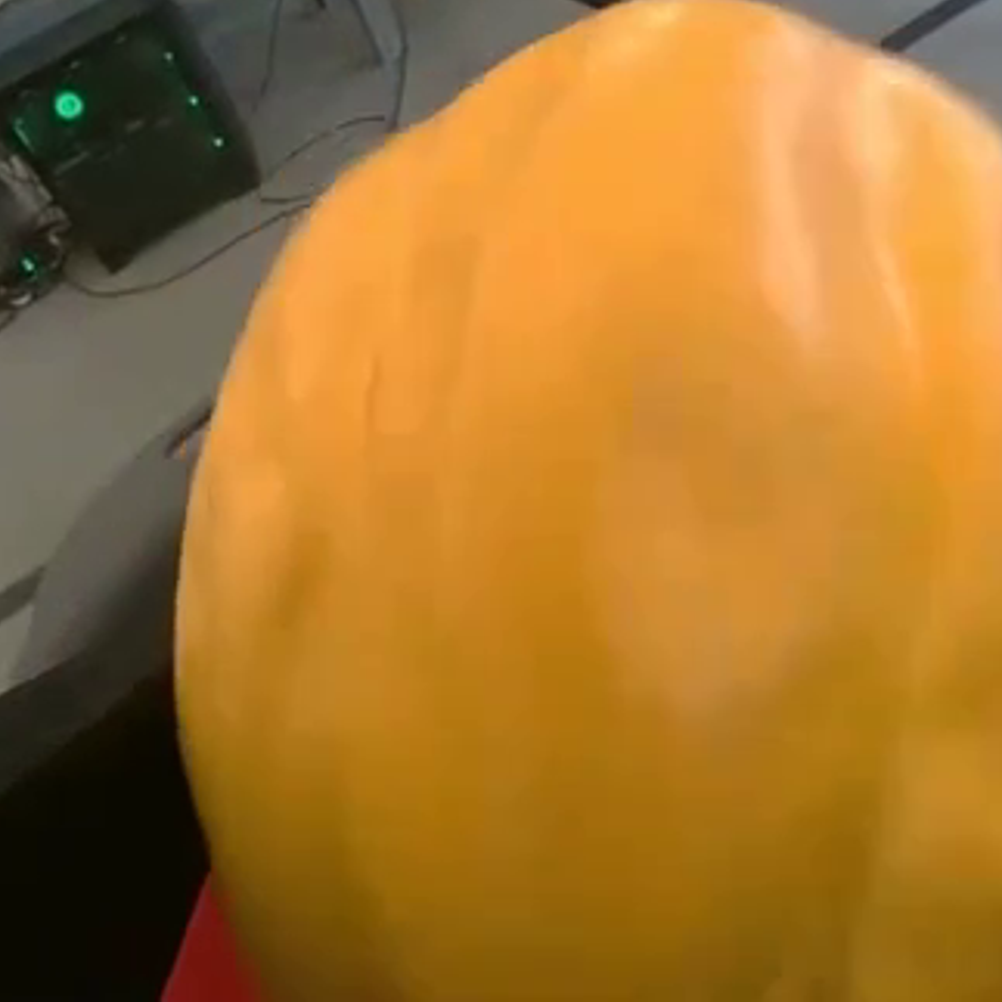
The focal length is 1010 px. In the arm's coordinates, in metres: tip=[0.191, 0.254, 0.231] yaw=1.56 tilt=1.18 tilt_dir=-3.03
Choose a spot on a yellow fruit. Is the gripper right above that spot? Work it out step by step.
Yellow fruit: at (659, 507)
Spot straight below the gripper: (633, 630)
Error right in the image ≈ 0.010 m
Error up in the image ≈ -0.022 m (measured in the arm's xy plane; from this camera angle, the point appears above the landing spot)
Image right, in the arm's axes = (cos(yaw), sin(yaw)) = (cos(1.56), sin(1.56)) = (0.011, 1.000)
Image up, in the arm's axes = (-sin(yaw), cos(yaw)) = (-1.000, 0.011)
Move = error right × image right + error up × image up = 0.010 × (0.011, 1.000) + (-0.022) × (-1.000, 0.011) = (0.022, 0.010) m
New position = tip + move = (0.191, 0.254) + (0.022, 0.010) = (0.213, 0.264) m
Length of the move = √(0.022² + 0.010²) = 0.024 m
Lined up (within 0.02 m)? 0.024 ≥ 0.02, so no
